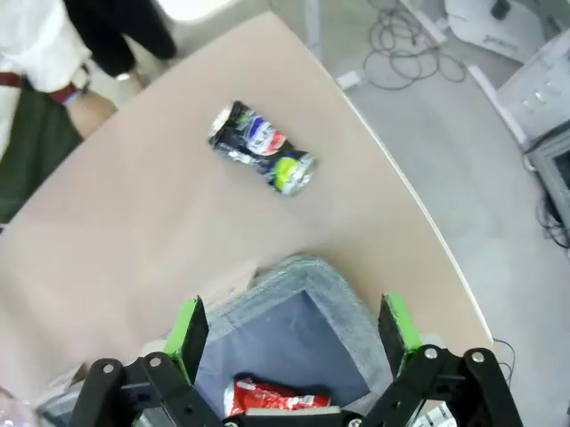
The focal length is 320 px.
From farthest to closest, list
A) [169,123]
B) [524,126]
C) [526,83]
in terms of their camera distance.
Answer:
[524,126] > [526,83] > [169,123]

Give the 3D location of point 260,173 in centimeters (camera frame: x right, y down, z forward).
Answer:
(-2.9, -5.3, 37.1)

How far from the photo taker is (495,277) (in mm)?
1143

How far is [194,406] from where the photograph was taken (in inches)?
2.99

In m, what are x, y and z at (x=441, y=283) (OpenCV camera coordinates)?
(0.194, 0.079, 0.365)

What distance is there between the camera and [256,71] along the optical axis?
0.408 m

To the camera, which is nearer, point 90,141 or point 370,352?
point 370,352

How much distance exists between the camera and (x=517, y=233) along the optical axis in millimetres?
1145

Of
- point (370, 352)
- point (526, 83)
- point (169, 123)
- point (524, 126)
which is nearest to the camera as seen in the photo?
point (370, 352)

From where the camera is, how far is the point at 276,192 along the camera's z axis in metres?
0.395

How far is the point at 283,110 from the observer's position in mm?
401

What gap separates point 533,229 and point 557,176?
0.872 feet

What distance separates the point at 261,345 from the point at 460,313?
0.255m

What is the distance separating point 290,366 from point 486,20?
1.729 m

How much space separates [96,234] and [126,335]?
0.156 m

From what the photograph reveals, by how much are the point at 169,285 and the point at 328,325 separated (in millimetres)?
212

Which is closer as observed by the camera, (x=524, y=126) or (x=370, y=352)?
(x=370, y=352)

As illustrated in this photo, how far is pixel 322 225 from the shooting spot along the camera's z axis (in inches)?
15.23

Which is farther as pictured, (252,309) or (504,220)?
(504,220)

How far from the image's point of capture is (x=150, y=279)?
0.408 m

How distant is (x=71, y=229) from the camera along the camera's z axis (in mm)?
429

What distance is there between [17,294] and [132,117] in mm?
400

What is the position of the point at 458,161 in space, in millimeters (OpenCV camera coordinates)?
(726, -246, 1210)
